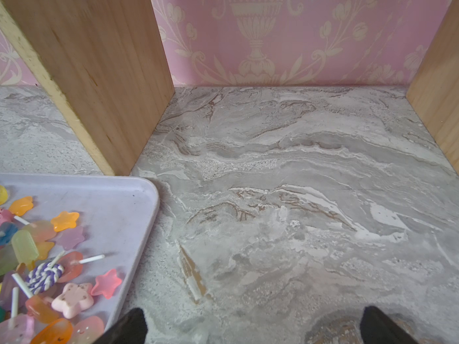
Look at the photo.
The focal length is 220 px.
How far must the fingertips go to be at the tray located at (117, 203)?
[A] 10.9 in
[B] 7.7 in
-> B
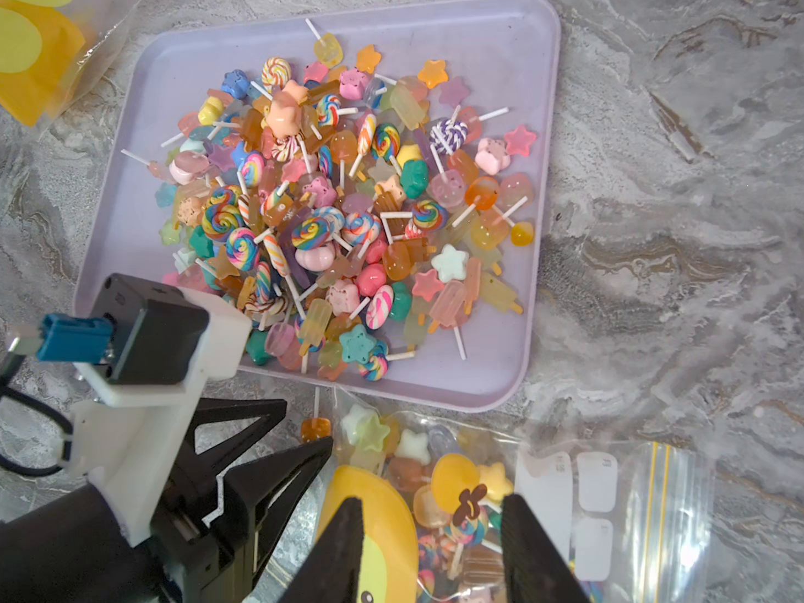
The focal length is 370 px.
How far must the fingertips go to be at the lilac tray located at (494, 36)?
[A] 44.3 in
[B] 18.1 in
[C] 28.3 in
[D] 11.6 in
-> D
